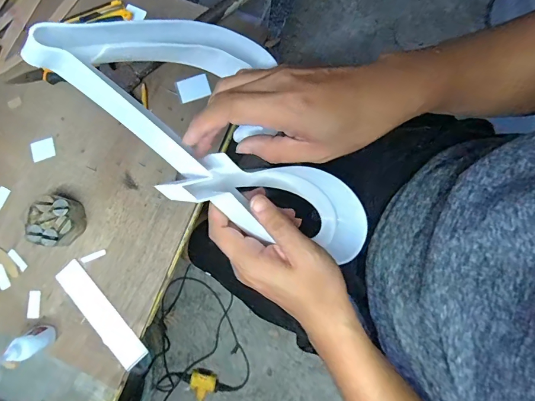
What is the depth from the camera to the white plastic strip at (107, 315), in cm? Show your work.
Edge pixels: (63, 268), (138, 363)
True size parallel to the image plane ≈ 18.1 cm
Size in pixels = √((138 - 63)² + (363 - 268)²) = 121 px
Focal length ≈ 350 px
Distance from the camera = focal length · true size / size in pixels = 350 · 18.1 / 121 = 52.4 cm
